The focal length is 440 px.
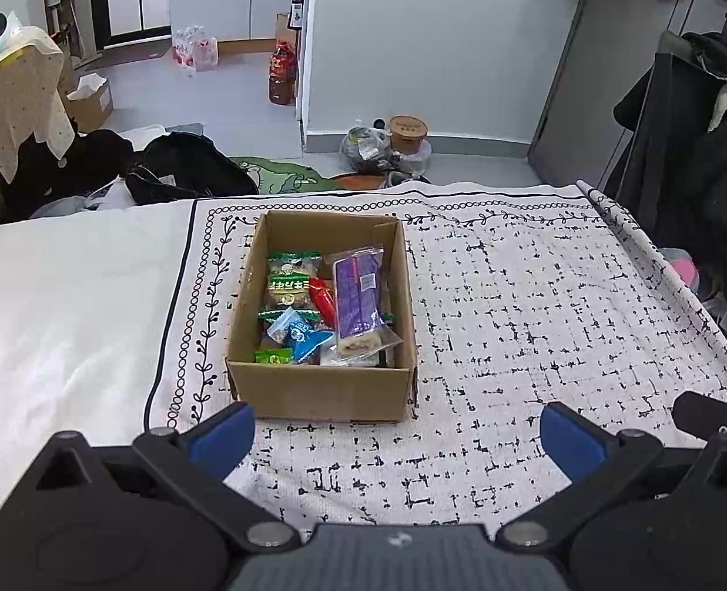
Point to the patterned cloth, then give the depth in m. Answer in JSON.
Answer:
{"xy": [521, 321], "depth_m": 0.495}

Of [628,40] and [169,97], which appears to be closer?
[628,40]

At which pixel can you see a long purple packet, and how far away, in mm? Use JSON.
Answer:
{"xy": [357, 294], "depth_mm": 413}

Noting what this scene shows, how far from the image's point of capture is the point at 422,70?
135.9 centimetres

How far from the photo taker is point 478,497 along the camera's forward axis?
0.351 m

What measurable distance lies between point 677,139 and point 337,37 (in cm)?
110.8

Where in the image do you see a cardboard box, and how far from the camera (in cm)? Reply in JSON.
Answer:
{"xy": [321, 389], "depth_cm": 34.0}

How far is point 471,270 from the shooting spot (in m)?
0.546

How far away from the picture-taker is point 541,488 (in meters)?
0.353

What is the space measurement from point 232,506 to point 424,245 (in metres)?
0.522

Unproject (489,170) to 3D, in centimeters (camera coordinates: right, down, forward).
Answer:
(47.8, -48.2, 157.9)

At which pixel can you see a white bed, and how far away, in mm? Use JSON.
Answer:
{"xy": [39, 309], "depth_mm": 448}

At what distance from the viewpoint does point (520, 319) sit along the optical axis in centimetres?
49.7

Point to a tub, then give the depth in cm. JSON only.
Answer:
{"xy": [407, 133], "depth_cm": 138.0}

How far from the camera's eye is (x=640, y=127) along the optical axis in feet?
1.930

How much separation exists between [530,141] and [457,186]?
3.883 ft

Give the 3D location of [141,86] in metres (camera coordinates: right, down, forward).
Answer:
(-1.198, -1.103, 1.915)

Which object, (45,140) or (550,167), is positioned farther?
(550,167)

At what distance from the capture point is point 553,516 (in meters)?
0.061

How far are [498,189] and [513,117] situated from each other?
1065 millimetres

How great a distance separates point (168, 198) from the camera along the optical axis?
3.361 feet

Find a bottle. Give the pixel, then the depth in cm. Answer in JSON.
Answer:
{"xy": [281, 80], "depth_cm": 166.0}
